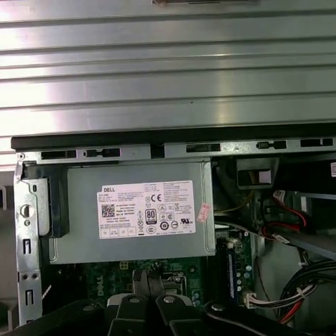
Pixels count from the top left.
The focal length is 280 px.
From where the picture was taken, the power supply at (130, 211) is about 222 mm away.
A gripper closing on the power supply at (130, 211) needs an opening of about 105 mm.
